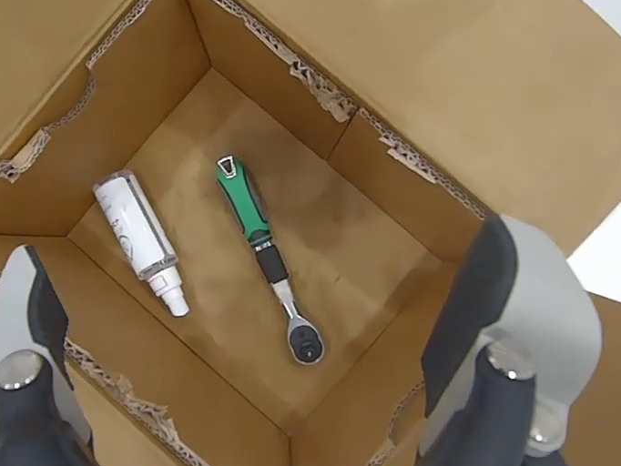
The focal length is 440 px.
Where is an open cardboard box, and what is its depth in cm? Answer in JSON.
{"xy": [434, 21], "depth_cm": 25.2}
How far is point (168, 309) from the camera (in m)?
0.41
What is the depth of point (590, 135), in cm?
24.6
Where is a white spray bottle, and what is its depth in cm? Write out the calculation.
Location: (137, 244)
Endpoints: (110, 177), (183, 316)
Size in the image = √((183 − 110)² + (316 − 177)²) = 157 px
Real size ≈ 13.6 cm
Distance = focal length × real size / size in the image = 440 × 13.6 / 157 = 38.1 cm
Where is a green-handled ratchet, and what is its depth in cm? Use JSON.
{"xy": [264, 258], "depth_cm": 39.8}
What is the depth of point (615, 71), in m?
0.24
